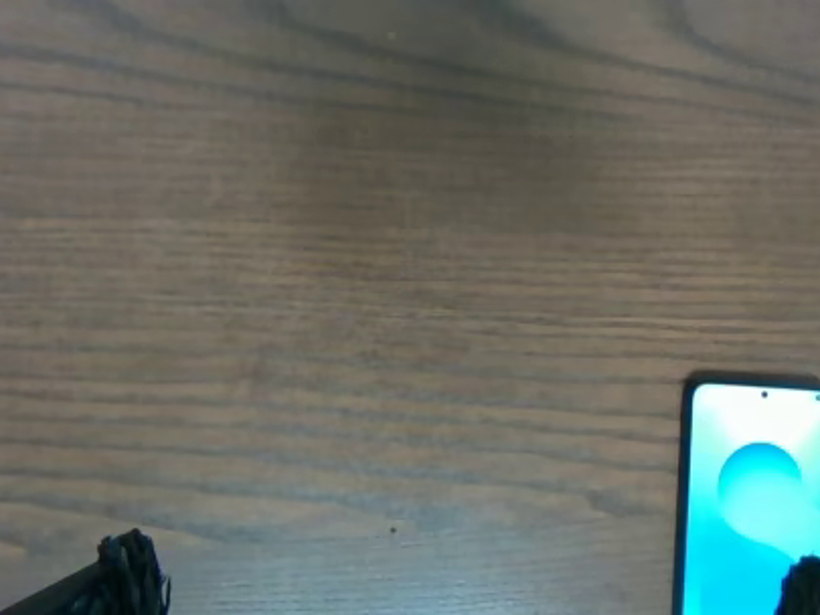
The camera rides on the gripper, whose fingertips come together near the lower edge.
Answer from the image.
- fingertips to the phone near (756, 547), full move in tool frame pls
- Right by 134 millimeters, then down by 138 millimeters, then forward by 166 millimeters
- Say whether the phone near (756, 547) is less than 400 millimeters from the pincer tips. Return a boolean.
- True
